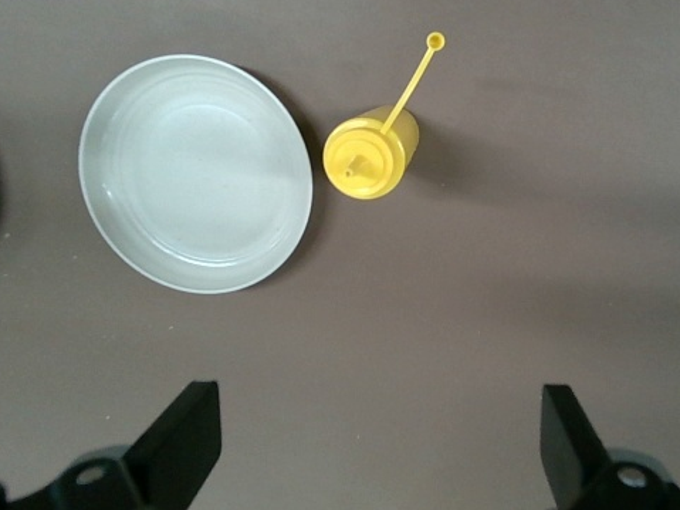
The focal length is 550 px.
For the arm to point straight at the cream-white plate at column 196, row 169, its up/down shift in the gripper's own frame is 4.7 cm up.
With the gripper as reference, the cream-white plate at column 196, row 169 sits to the left.
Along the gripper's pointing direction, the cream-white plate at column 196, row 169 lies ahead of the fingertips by 31.0 cm.
